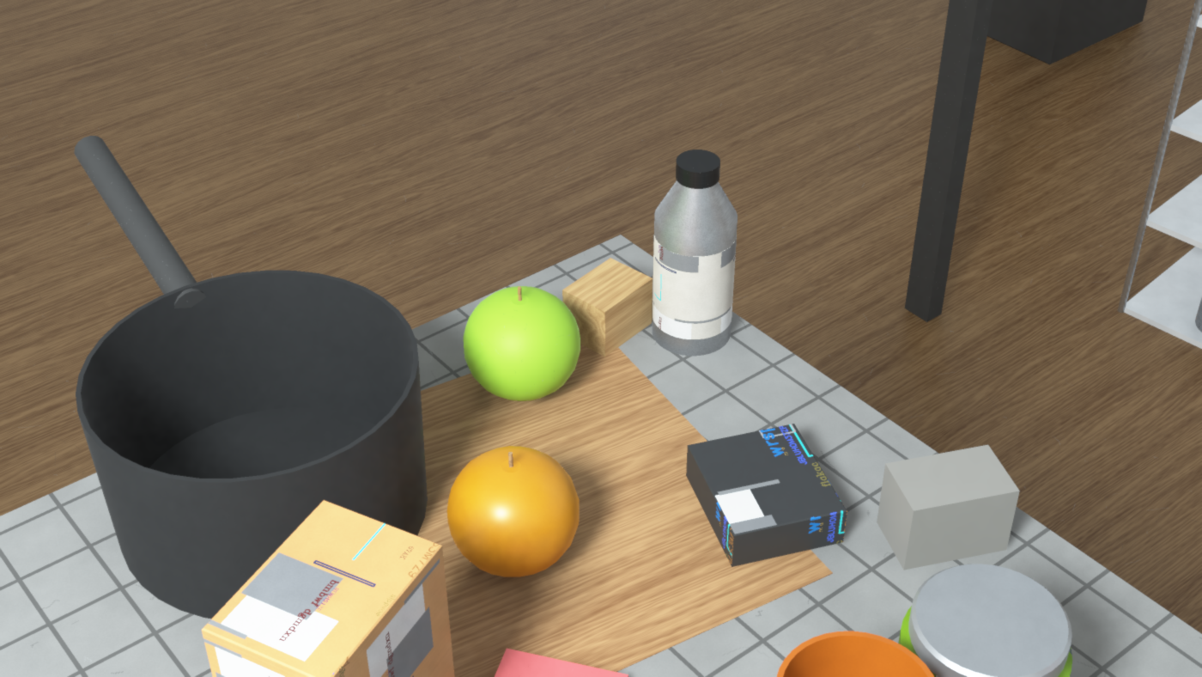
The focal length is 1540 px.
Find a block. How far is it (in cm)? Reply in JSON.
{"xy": [946, 506], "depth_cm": 91.7}
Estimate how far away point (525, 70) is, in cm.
307.0
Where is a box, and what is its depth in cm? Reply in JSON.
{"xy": [765, 495], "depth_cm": 95.3}
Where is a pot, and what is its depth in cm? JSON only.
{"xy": [242, 411], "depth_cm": 105.2}
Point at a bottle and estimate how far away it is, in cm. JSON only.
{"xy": [694, 259], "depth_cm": 105.8}
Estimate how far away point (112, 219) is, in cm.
264.8
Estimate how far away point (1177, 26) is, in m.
3.213
